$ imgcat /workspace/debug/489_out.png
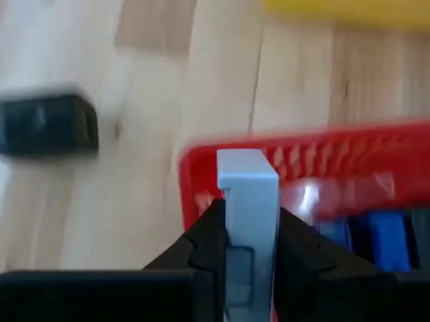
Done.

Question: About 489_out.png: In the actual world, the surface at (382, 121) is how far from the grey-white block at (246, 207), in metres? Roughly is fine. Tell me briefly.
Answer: roughly 0.14 m

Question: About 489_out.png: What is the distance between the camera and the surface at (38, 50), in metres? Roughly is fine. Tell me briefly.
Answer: Roughly 0.18 m.

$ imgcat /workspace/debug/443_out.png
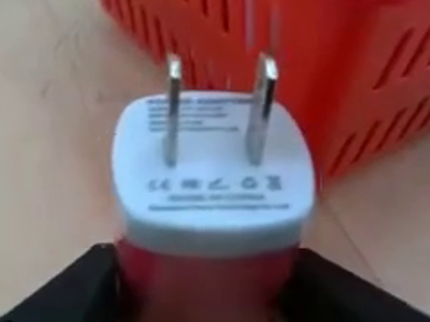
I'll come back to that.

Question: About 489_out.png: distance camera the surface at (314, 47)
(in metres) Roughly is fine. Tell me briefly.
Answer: 0.18 m or so.

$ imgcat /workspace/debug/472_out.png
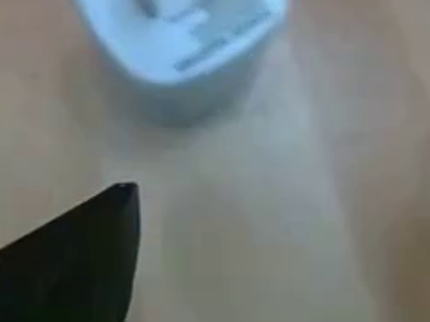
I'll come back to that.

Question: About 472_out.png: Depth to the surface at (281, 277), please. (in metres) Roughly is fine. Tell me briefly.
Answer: Roughly 0.12 m.

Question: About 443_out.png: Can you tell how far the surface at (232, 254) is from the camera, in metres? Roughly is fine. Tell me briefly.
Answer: Roughly 0.07 m.

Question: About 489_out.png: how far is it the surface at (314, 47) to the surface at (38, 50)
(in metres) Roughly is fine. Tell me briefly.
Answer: I get 0.17 m.

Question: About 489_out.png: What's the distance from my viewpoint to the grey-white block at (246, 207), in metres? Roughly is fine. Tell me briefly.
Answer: The depth is 0.07 m.

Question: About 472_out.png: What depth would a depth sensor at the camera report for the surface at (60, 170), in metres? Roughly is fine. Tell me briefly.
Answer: Roughly 0.12 m.

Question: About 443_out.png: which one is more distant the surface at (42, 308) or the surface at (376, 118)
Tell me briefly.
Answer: I think the surface at (376, 118).

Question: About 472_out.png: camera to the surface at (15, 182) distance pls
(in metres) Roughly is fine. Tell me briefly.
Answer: 0.12 m or so.

